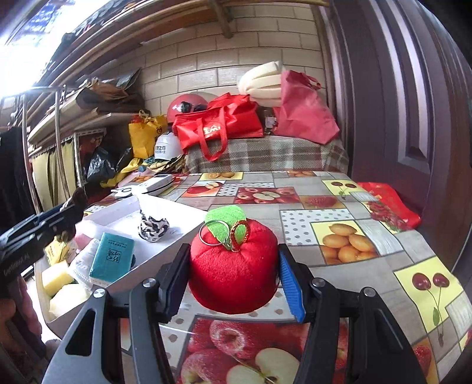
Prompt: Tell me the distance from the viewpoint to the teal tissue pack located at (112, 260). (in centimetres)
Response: 18.1 centimetres

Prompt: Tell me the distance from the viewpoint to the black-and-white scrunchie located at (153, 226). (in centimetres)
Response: 28.7 centimetres

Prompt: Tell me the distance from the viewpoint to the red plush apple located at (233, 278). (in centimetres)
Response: 9.5 centimetres

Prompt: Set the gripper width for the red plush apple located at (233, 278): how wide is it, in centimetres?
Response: 5.3 centimetres

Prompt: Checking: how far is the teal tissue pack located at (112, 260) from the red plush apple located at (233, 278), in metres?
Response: 0.177 metres

